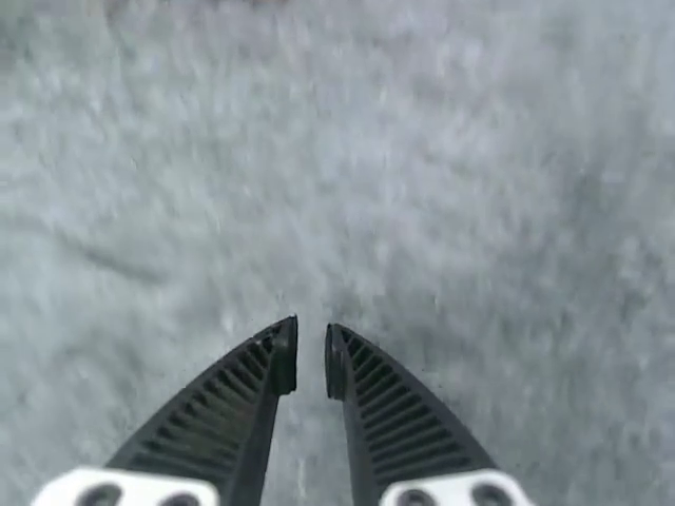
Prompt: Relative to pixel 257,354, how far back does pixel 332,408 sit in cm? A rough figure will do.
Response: 2

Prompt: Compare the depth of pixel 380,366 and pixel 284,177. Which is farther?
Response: pixel 284,177

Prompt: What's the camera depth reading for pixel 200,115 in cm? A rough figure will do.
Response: 16

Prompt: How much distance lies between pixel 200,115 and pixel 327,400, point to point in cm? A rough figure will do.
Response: 10

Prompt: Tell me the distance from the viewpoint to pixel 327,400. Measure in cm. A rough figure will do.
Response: 14

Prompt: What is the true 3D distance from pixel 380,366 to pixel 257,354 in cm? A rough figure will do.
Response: 3

